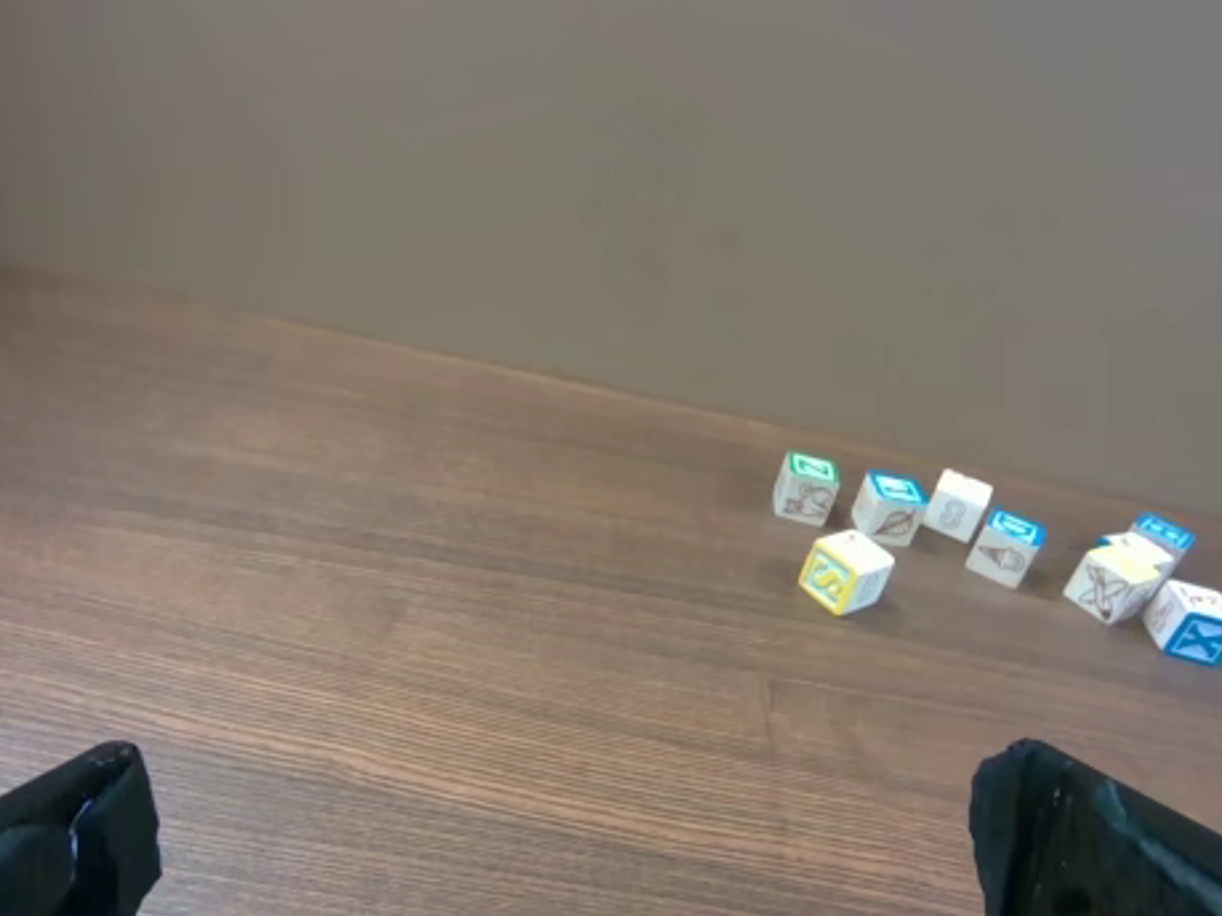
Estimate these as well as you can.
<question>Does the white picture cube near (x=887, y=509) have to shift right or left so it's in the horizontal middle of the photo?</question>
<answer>Left.</answer>
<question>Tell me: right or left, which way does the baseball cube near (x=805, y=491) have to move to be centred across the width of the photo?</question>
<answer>Left.</answer>
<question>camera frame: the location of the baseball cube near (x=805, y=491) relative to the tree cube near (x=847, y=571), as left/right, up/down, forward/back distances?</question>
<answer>Left 0.2 cm, up 3.9 cm, forward 7.5 cm.</answer>
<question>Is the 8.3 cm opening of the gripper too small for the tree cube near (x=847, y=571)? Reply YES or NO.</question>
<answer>NO.</answer>
